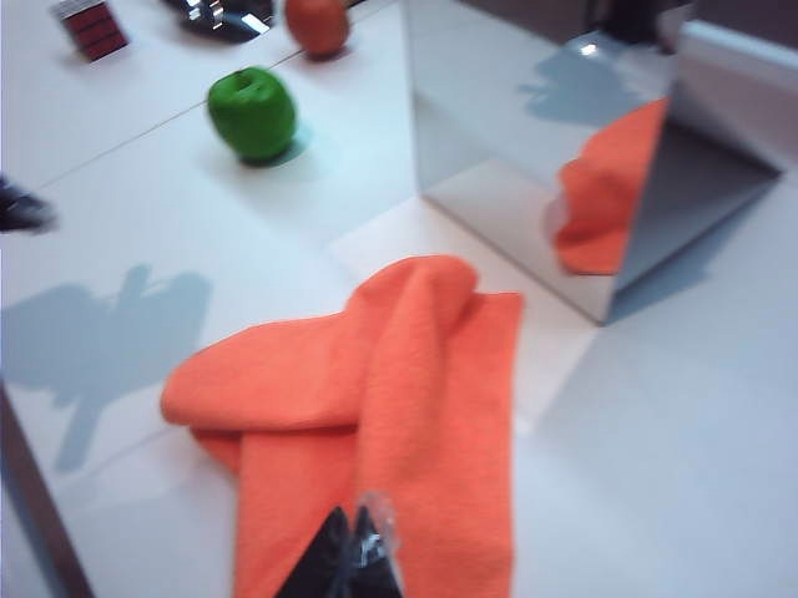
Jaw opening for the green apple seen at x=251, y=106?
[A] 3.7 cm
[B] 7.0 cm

B

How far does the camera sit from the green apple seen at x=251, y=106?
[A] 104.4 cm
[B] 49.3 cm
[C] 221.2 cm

B

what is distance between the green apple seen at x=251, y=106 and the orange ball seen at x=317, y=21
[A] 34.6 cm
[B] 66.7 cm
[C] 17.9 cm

C

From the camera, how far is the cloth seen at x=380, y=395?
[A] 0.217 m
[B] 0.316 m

B

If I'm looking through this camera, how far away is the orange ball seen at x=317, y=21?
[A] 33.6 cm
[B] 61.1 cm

B

